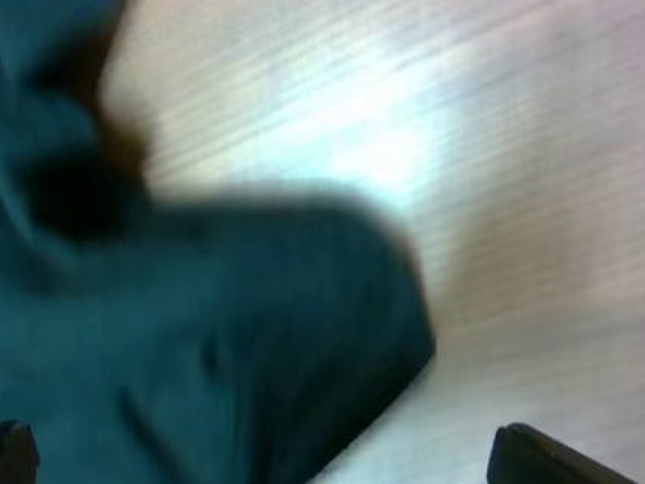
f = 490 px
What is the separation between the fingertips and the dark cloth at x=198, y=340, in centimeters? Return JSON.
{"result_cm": 9.8}

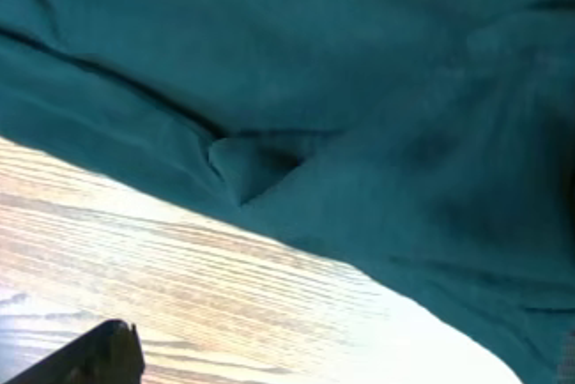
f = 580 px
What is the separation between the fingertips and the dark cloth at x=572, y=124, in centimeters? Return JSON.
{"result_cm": 12.7}

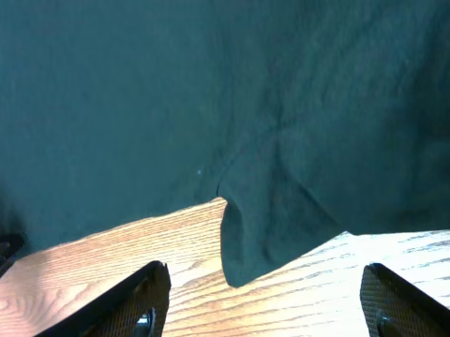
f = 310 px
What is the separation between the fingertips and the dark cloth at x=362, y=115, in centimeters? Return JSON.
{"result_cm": 10.4}

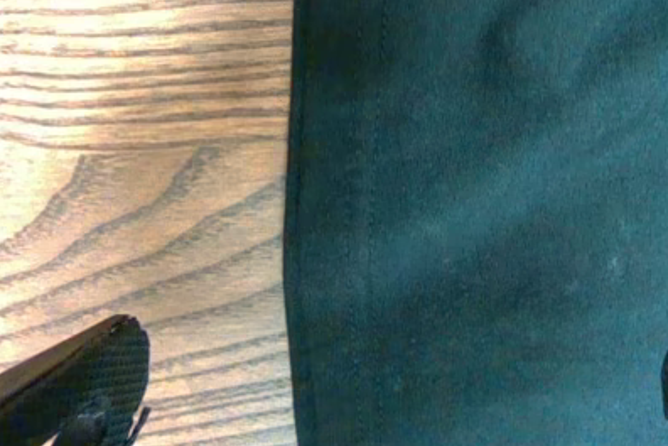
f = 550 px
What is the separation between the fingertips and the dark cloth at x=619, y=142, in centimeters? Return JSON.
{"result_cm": 7.8}

